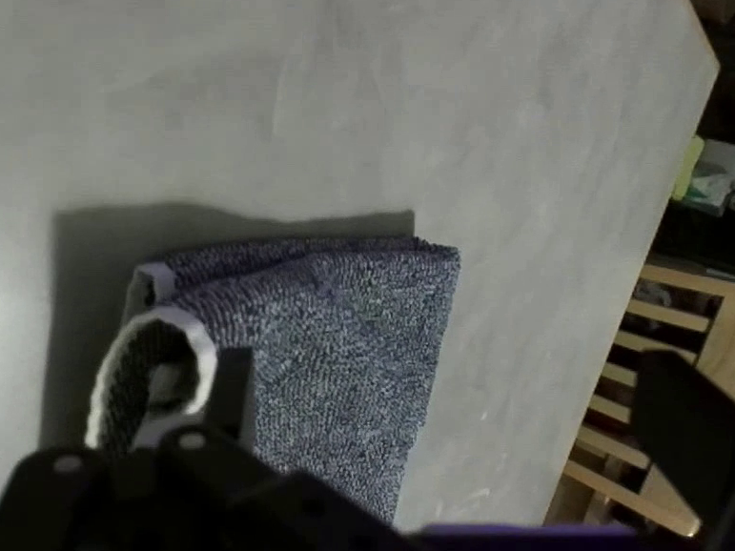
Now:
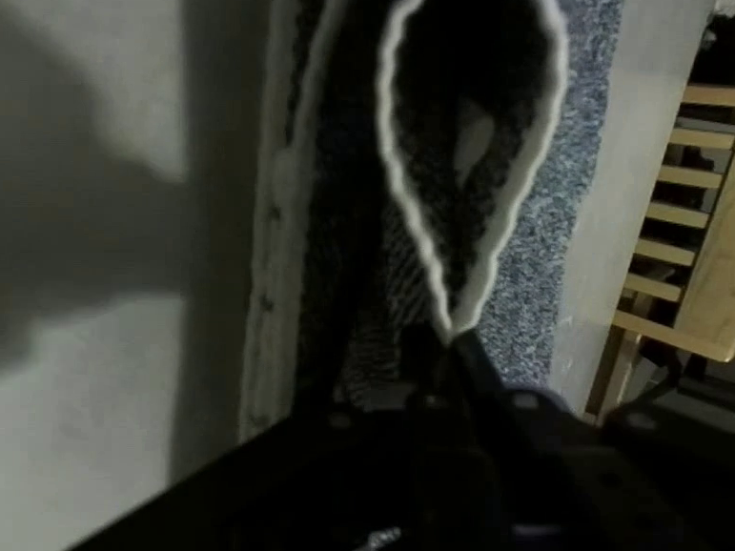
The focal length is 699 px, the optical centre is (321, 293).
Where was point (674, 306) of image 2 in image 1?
[642, 474]
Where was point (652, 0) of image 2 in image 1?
[567, 233]
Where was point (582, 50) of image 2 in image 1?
[406, 325]
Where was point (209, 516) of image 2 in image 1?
on the gripper
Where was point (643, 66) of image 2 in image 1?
[565, 280]
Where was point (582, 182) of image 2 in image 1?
[409, 419]
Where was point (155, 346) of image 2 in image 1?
hidden
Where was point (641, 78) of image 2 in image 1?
[561, 290]
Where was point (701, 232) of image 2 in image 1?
hidden
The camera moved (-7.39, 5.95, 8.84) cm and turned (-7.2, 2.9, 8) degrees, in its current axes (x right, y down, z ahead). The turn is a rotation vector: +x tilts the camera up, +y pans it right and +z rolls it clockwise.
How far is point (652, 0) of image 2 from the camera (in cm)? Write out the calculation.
Same point in image 1: (567, 233)
Lens distortion: small
Corrected for the turn = (567, 233) rotated by (7.2, -2.9, -8) degrees = (516, 113)
Disparity in x = 516 - 652 = -136 px
Pixels from centre = 516 - 321 = 195 px
Depth = (focal length * move right - pixels from centre * move ahead) / disparity = (699 * (-7.39) - 195 * 8.84) / (-136) = (-5165.61 - 1723.8) / (-136) = -6889.41 / (-136) = 50.7 cm
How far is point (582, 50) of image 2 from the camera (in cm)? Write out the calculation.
Same point in image 1: (406, 325)
Lens distortion: small
Corrected for the turn = (406, 325) rotated by (7.2, -2.9, -8) degrees = (368, 228)
Disparity in x = 368 - 582 = -214 px
Pixels from centre = 368 - 321 = 47 px
Depth = (focal length * move right - pixels from centre * move ahead) / disparity = (699 * (-7.39) - 47 * 8.84) / (-214) = (-5165.61 - 415.48) / (-214) = -5581.09 / (-214) = 26.1 cm
